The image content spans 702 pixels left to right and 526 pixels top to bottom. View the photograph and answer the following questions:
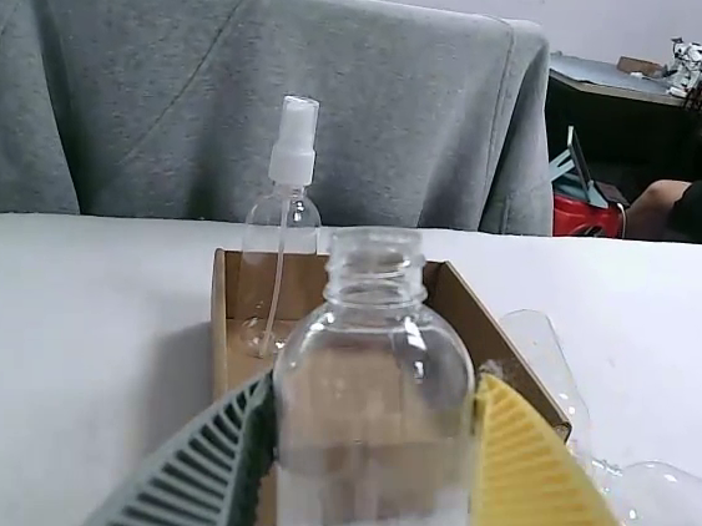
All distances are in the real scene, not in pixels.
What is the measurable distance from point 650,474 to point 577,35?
2.301m

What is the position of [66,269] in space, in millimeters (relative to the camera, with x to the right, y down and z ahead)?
(-194, 5, 383)

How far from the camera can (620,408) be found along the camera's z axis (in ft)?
1.133

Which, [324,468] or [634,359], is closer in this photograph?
[324,468]

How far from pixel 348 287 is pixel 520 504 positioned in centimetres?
4.8

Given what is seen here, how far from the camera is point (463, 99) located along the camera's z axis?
513 mm

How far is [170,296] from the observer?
372 millimetres

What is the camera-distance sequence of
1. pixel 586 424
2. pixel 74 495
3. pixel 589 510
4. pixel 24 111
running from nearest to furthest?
pixel 589 510 → pixel 74 495 → pixel 586 424 → pixel 24 111

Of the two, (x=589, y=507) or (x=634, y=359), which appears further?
(x=634, y=359)

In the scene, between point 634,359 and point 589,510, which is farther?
point 634,359

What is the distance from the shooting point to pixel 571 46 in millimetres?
2255

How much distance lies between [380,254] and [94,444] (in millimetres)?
212

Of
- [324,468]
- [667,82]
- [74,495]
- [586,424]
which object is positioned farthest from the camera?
[667,82]

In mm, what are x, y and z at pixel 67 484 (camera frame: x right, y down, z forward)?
(-120, 94, 237)

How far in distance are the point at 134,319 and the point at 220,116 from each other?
0.669 feet

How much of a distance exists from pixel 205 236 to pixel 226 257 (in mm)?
120

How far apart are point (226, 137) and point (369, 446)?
41.6cm

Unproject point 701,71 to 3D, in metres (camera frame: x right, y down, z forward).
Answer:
(1.040, -0.568, 1.691)

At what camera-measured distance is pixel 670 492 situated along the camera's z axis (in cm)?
29.3

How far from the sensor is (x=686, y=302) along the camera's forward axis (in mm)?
473

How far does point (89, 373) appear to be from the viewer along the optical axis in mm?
296

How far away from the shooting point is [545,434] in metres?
0.102

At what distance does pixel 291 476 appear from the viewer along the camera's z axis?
11.4cm
